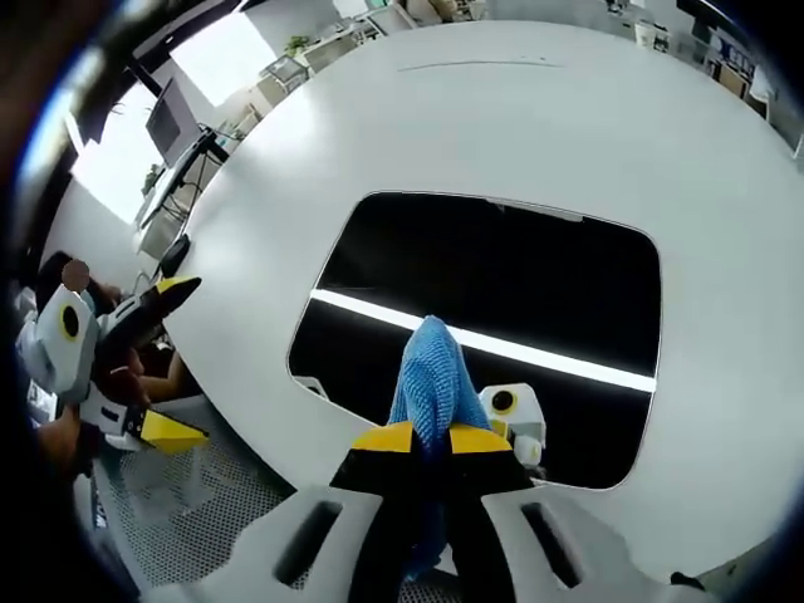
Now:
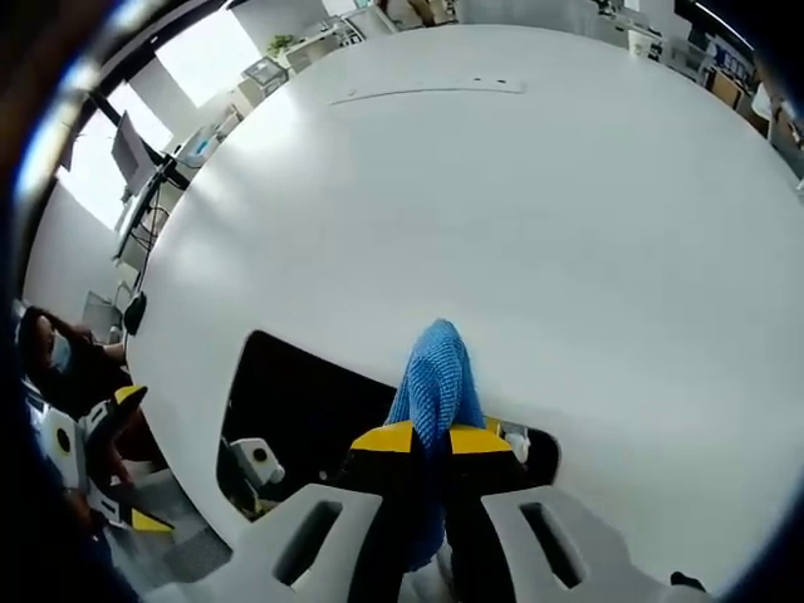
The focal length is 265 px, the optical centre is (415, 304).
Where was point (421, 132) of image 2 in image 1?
[474, 84]
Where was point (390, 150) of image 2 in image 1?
[453, 93]
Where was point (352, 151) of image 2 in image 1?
[419, 96]
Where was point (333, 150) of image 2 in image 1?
[400, 97]
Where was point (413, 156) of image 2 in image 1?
[474, 96]
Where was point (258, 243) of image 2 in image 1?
[340, 154]
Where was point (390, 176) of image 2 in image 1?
[460, 106]
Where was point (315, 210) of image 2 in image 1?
[399, 127]
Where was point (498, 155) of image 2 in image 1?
[536, 96]
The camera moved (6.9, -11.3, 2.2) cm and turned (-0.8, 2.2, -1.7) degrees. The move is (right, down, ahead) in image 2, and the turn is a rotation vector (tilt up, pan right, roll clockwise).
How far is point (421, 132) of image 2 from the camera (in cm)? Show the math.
Match in image 1: (474, 84)
Lens distortion: too large to triangulate
Depth: about 22.3 cm
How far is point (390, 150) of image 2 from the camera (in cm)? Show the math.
Match in image 1: (453, 93)
Lens distortion: too large to triangulate
Depth: about 22.3 cm
